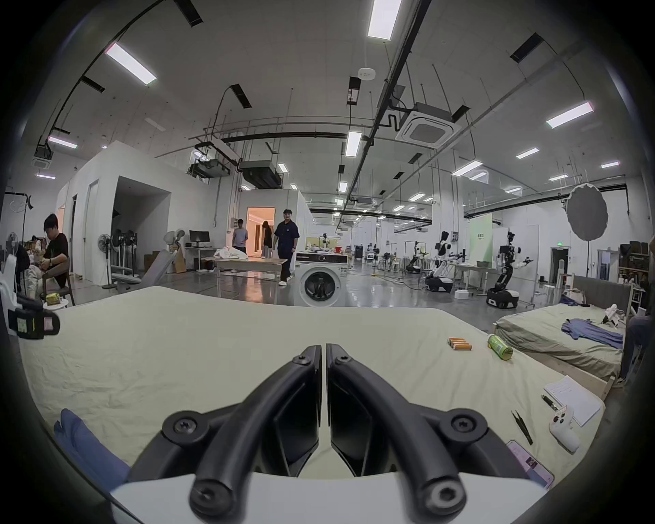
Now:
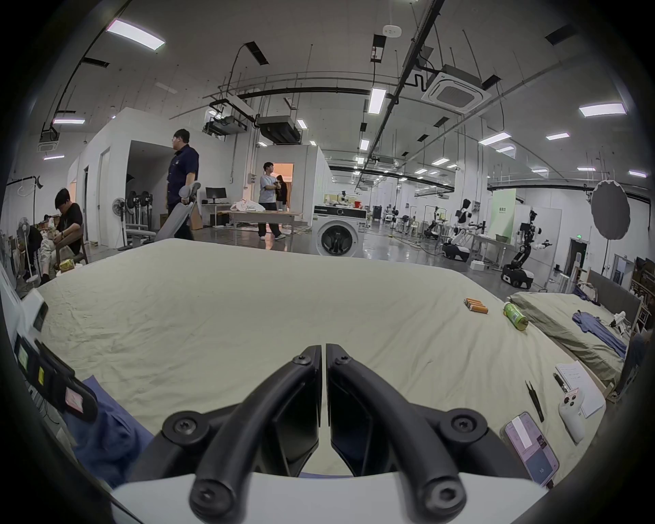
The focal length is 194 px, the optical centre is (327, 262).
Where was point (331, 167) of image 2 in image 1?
[311, 209]
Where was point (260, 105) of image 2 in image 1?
[242, 149]
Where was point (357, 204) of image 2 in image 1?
[338, 249]
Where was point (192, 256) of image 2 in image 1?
[178, 309]
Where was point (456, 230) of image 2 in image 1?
[438, 263]
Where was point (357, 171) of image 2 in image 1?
[337, 212]
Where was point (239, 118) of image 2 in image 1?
[222, 162]
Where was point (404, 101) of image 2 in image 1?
[379, 141]
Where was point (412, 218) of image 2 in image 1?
[393, 255]
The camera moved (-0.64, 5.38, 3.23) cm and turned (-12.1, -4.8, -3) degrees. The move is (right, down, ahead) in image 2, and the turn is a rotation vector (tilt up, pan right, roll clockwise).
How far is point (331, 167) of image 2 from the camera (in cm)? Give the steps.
In image 1: (311, 209)
Lens distortion: too large to triangulate
Depth by eye ≈ 760.0 cm
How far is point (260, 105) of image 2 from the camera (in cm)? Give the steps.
In image 1: (242, 149)
Lens distortion: too large to triangulate
Depth by eye ≈ 499.1 cm
